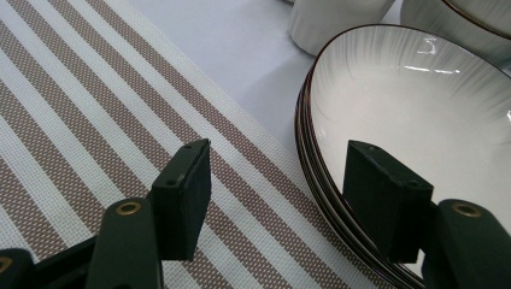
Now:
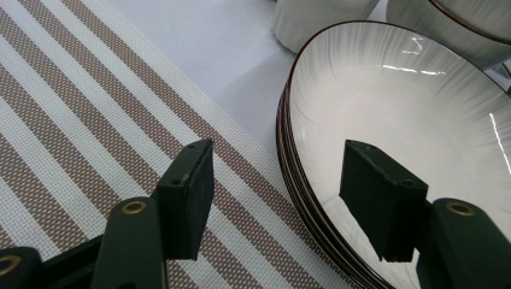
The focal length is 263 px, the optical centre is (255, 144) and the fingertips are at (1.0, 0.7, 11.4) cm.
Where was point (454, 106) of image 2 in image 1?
[474, 105]
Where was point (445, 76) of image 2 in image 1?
[463, 76]
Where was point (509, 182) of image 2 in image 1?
out of view
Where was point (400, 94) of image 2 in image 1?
[415, 93]
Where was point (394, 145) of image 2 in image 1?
[413, 143]
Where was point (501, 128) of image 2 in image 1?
out of view
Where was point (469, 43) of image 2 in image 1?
[485, 43]
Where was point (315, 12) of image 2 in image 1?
[331, 15]
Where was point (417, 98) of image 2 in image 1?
[435, 97]
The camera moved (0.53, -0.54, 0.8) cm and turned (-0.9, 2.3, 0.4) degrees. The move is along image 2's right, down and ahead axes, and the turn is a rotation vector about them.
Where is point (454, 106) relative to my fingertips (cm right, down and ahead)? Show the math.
In image 1: (474, 105)
Lens distortion: small
Without the rotation = (474, 105) rotated by (0.9, -2.3, -0.4) degrees = (457, 101)
Shift in y = 101 - 106 = -5 px, too small to triangulate
Depth by eye: about 20.2 cm
Right of the camera: about 15.5 cm
Down from the camera: about -3.0 cm
Offset = (right, down, depth) - fingertips = (15.5, -3.0, 20.2) - (1.0, 0.7, 11.4) = (14.5, -3.7, 8.8) cm
Is that point where the fingertips would close? no
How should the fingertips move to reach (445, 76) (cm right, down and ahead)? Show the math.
In image 1: (463, 76)
Lens distortion: small
Without the rotation = (463, 76) rotated by (0.9, -2.3, -0.4) degrees = (447, 72)
Shift in y = 72 - 76 = -4 px, too small to triangulate
Depth by eye: about 20.0 cm
Right of the camera: about 14.6 cm
Down from the camera: about -5.3 cm
Offset = (right, down, depth) - fingertips = (14.6, -5.3, 20.0) - (1.0, 0.7, 11.4) = (13.6, -6.0, 8.6) cm
Is that point where the fingertips would close? no
